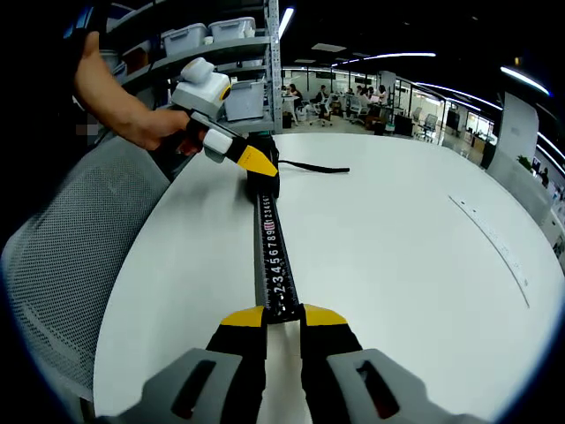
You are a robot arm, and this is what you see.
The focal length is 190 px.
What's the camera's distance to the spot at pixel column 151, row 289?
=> approximately 15.3 cm
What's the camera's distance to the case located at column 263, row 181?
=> approximately 24.8 cm
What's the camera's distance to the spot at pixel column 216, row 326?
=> approximately 13.1 cm
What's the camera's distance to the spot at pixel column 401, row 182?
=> approximately 31.7 cm
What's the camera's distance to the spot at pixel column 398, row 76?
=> approximately 378.8 cm
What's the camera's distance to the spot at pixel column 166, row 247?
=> approximately 20.2 cm
